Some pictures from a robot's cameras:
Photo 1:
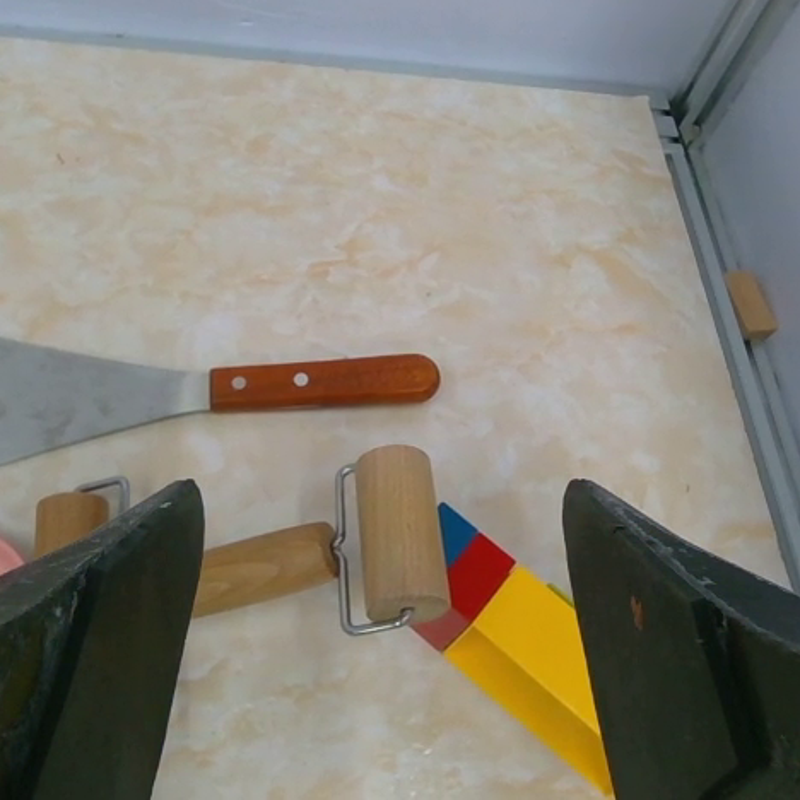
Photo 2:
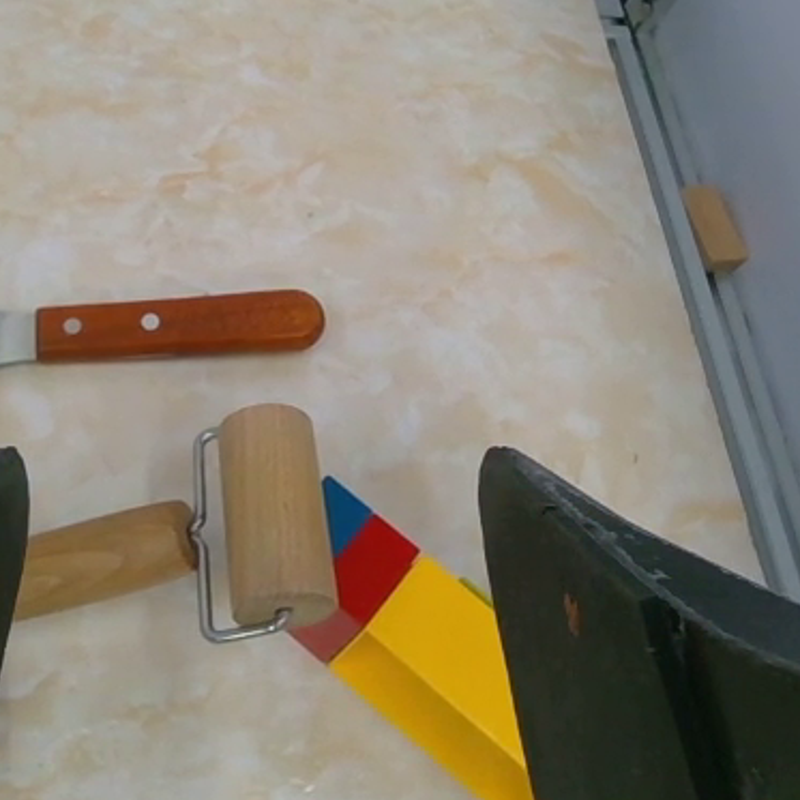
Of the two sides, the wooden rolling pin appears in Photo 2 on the left.
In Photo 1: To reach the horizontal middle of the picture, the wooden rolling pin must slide right.
